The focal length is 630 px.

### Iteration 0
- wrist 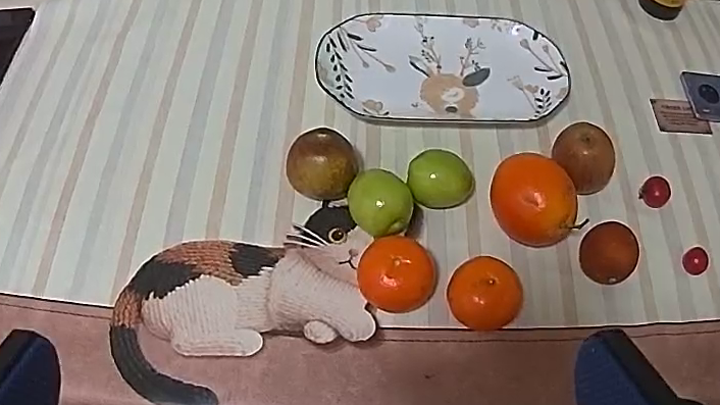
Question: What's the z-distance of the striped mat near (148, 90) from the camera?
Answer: Approx. 679mm.

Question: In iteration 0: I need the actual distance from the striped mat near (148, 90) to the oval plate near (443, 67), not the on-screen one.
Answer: Approx. 328mm.


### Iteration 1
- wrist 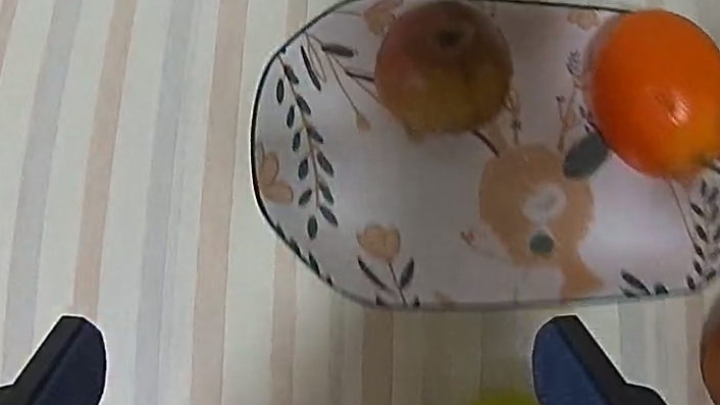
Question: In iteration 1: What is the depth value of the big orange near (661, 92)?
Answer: Approx. 251mm.

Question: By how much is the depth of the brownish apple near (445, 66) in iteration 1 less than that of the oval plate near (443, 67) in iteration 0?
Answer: 412mm.

